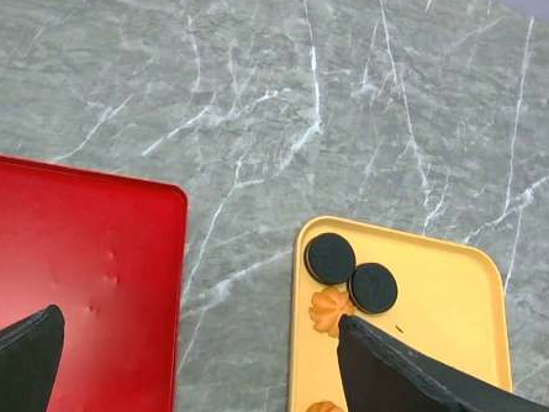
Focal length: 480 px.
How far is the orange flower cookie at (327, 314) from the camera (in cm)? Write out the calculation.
Real size ≈ 4.1 cm
Endpoints: (318, 331), (340, 291)
Apparent size = √((340 - 318)² + (331 - 291)²) = 46 px
Depth = focal length × real size / apparent size = 480 × 4.1 / 46 = 42.8 cm
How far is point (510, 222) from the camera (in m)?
0.511
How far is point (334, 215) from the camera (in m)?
0.446
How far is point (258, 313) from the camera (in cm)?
39.7
